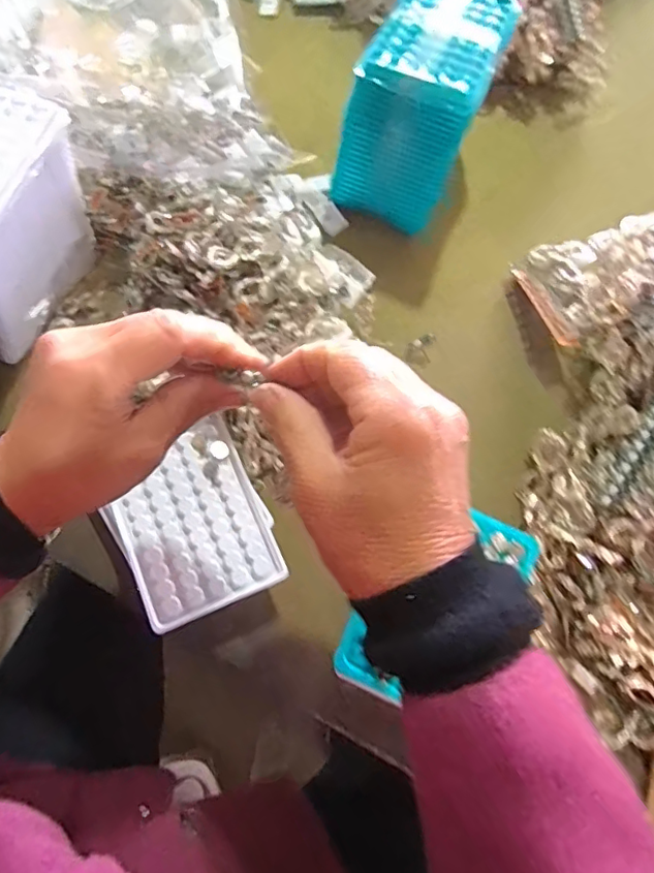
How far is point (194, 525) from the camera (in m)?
0.398
